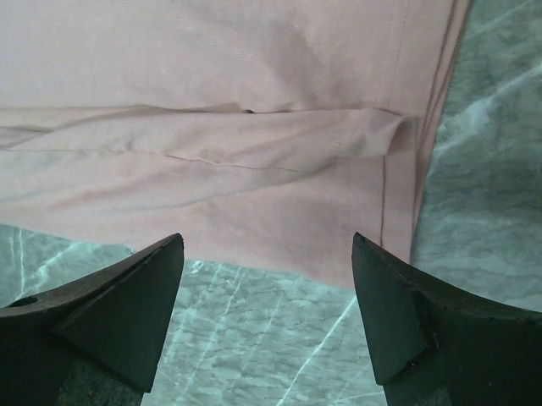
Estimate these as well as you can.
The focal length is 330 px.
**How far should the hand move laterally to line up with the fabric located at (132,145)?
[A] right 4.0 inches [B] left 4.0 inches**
B

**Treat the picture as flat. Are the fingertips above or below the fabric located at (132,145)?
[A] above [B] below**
B

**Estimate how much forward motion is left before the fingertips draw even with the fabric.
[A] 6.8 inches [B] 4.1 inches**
B

